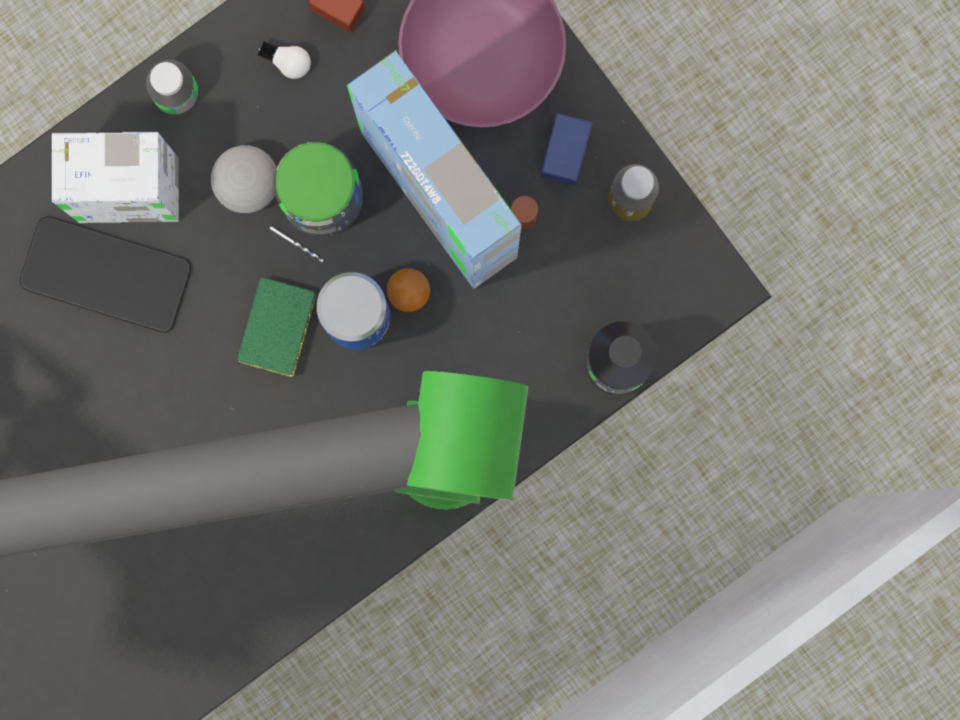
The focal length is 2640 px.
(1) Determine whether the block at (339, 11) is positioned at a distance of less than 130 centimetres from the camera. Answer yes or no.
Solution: No
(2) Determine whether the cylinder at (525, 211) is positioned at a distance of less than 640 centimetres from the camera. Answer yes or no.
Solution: Yes
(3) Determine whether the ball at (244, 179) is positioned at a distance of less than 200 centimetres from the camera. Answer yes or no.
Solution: No
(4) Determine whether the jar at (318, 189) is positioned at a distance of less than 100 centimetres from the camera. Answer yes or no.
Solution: No
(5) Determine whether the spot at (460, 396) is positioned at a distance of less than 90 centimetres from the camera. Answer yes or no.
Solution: No
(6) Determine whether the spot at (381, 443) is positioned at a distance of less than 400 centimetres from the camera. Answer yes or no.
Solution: Yes
